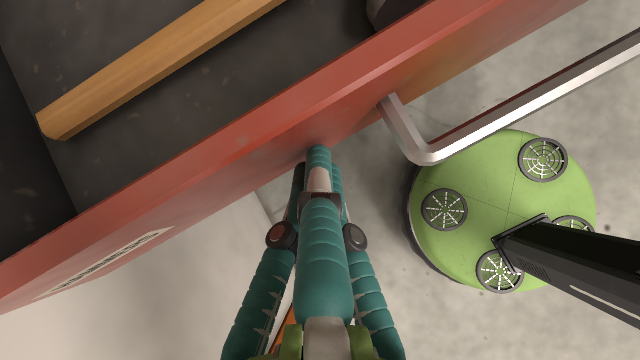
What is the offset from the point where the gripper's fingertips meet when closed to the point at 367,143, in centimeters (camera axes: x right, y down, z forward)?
(20.7, -15.6, 87.9)

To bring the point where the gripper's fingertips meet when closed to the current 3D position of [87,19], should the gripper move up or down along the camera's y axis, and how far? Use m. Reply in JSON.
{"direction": "up", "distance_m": 0.127}

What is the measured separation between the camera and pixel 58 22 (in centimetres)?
19.2

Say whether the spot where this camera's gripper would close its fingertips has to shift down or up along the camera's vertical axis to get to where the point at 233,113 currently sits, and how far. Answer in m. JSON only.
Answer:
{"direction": "up", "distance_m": 0.047}

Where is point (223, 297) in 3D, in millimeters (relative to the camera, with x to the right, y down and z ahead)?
(-231, 282, 558)

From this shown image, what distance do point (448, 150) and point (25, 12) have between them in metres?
0.34

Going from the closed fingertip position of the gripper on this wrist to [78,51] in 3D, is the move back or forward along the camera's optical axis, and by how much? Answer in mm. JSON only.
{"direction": "forward", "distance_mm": 58}

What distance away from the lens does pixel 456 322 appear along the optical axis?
959 millimetres

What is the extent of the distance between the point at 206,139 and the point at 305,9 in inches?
5.36

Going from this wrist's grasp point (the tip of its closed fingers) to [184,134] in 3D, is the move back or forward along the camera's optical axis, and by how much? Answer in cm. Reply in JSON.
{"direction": "forward", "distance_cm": 4.6}

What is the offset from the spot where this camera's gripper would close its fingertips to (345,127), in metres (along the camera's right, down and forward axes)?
(0.016, -0.027, 0.002)

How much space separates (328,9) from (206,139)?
0.14 metres

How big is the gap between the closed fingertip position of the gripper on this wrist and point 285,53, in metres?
0.10

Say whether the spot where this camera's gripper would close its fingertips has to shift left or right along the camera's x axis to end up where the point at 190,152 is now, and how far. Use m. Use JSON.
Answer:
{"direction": "left", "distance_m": 0.049}

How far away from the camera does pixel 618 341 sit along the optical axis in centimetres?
88.9

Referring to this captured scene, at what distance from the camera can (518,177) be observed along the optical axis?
71.9cm

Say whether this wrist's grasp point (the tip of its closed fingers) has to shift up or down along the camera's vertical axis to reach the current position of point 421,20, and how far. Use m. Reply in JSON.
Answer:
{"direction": "up", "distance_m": 0.052}

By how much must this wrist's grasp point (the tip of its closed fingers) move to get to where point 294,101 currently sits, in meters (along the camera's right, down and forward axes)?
(-0.008, -0.026, -0.046)

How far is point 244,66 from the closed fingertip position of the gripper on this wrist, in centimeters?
10.6

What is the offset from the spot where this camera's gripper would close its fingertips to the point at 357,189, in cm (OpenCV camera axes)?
(16.4, 4.4, 88.2)
